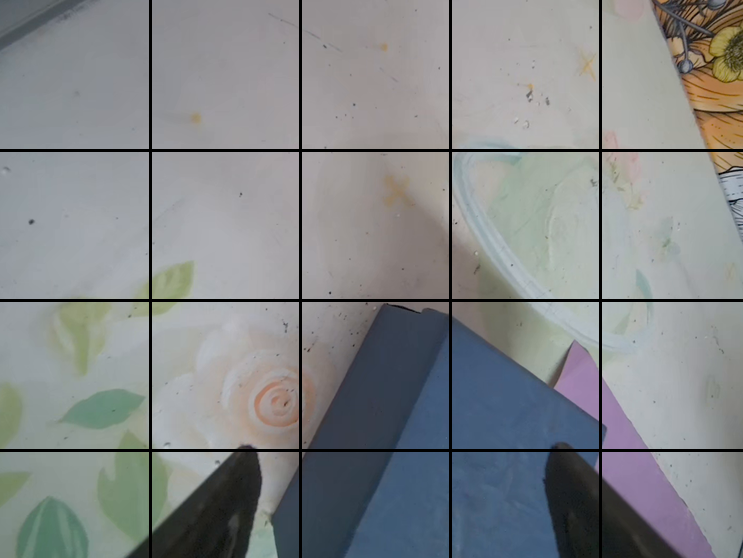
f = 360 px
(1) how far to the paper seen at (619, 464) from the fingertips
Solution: 34.6 centimetres
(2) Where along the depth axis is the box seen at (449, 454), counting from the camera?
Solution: 15.5 centimetres
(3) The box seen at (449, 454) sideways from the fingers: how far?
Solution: 2.0 centimetres to the right
